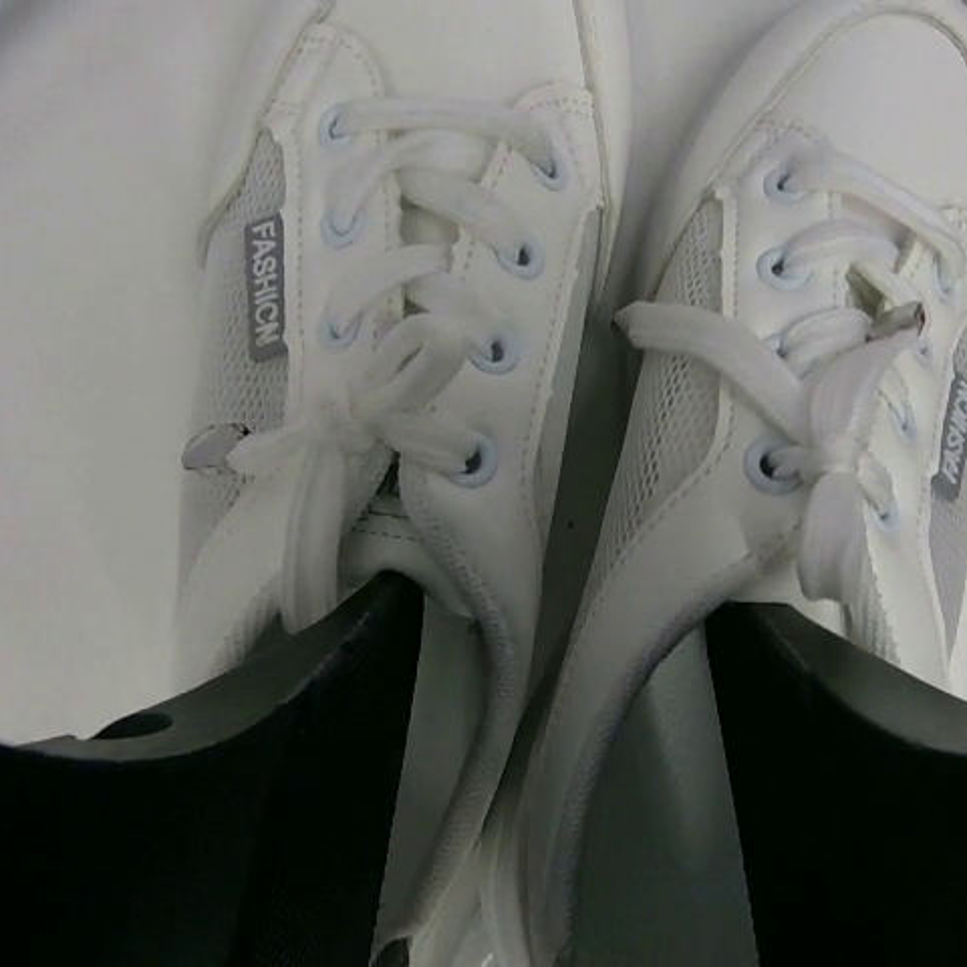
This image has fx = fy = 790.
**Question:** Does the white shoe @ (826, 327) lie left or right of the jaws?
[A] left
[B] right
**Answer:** B

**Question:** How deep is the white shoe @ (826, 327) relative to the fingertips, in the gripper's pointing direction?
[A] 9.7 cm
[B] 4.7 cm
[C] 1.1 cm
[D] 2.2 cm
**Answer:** D

